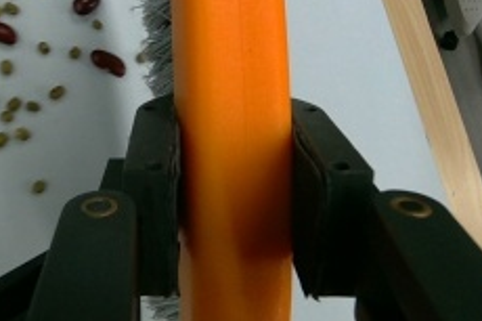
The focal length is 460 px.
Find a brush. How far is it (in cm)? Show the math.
Location: (229, 11)
Edge pixels: (175, 106), (290, 102)
Apparent size = √((290 - 175)² + (106 - 102)²) = 115 px
True size ≈ 2.2 cm
Depth = focal length · true size / apparent size = 460 · 2.2 / 115 = 8.8 cm
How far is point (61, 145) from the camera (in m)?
0.173
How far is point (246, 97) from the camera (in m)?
0.084
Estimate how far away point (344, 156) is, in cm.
7.8
